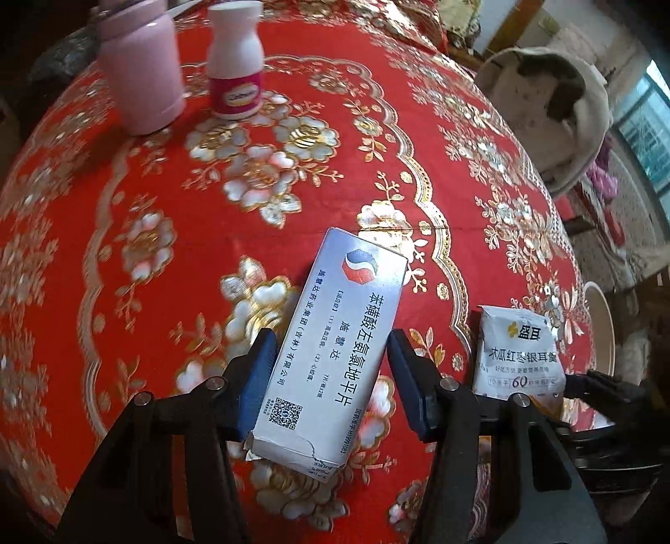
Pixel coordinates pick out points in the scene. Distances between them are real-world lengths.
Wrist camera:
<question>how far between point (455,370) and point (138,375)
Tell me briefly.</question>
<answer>About 203 mm apart.</answer>
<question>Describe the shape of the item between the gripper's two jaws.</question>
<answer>It is a long, flat rectangular box.</answer>
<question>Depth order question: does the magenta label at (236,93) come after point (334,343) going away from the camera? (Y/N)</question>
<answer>Y</answer>
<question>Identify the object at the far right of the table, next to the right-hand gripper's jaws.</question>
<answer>It is a small white packet with Chinese writing and the number 60 on it.</answer>
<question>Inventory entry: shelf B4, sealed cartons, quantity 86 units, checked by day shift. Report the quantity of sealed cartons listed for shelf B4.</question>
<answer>The listed quantity is 86 units.</answer>
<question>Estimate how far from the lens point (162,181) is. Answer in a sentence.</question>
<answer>That's 156 mm.</answer>
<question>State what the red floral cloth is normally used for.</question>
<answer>It is normally used to cover and protect a table.</answer>
